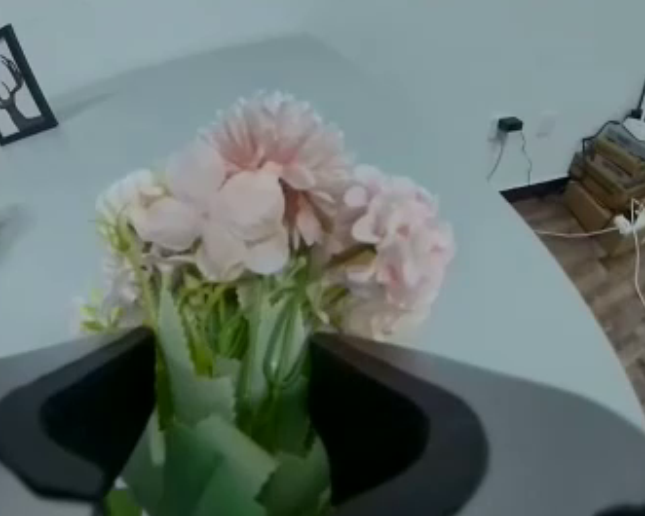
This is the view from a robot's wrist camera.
How far away does the surface at [108, 361] sit from the point where this was shot?
a) 3 cm b) 6 cm c) 1 cm d) 2 cm
b
How far away does the surface at [297, 74] sit from the point where this was shot?
a) 69 cm b) 37 cm
b
How far away does the surface at [96, 67] sit from the point where this was shot?
a) 91 cm b) 48 cm
b
How far away does the surface at [152, 57] sit from the point where this was shot?
a) 52 cm b) 82 cm
a
How far away does the surface at [133, 351] sit from the point where this was shot?
a) 7 cm b) 14 cm c) 29 cm
a
